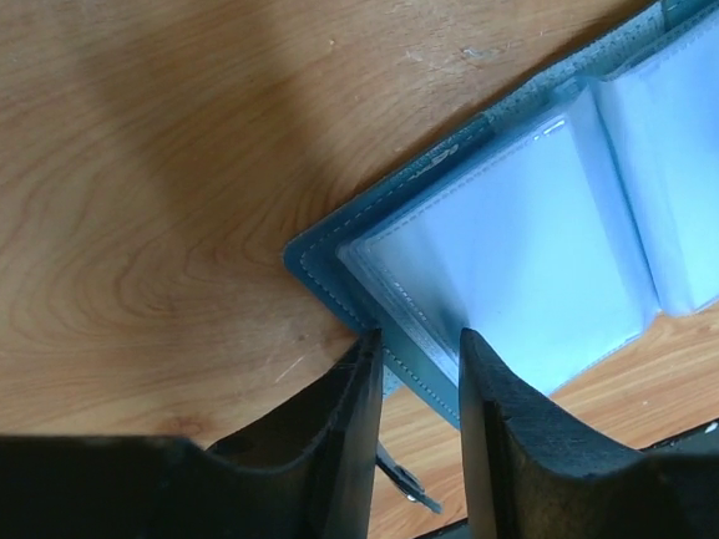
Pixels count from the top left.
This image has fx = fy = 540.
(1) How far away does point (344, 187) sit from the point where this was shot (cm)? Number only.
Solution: 12.4
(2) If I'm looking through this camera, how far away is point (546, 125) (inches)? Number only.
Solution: 4.6
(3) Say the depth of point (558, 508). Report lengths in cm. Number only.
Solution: 4.4
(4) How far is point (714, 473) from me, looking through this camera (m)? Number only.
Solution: 0.030
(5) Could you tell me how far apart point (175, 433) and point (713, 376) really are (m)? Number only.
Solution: 0.213
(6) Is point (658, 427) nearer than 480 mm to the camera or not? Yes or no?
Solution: yes
